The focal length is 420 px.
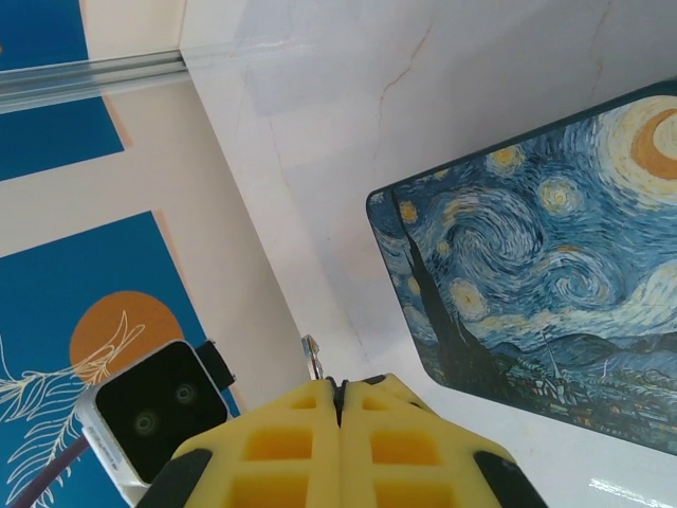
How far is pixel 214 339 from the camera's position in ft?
2.30

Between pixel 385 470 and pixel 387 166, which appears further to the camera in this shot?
pixel 387 166

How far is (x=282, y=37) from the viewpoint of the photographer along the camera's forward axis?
404 mm

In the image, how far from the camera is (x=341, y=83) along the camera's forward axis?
355mm

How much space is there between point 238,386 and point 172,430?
57.6 cm

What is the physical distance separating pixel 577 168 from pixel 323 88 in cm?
28.3

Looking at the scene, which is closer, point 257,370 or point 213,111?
point 213,111

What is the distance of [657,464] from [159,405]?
0.27 meters

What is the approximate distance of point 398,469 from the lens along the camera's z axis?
0.06 metres

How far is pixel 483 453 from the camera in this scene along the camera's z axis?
0.06 metres

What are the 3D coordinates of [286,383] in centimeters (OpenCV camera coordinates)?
(-8.8, 23.5, 74.1)

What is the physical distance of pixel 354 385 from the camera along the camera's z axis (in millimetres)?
87

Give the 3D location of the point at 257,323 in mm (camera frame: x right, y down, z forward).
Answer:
(-137, 126, 735)

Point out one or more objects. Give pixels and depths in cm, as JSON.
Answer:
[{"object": "box", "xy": [540, 297], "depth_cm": 17.3}]

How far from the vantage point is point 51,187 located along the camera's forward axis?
63.4 centimetres

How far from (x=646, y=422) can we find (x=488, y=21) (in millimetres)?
207

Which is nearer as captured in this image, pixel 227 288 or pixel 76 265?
pixel 76 265

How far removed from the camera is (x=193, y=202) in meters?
0.72
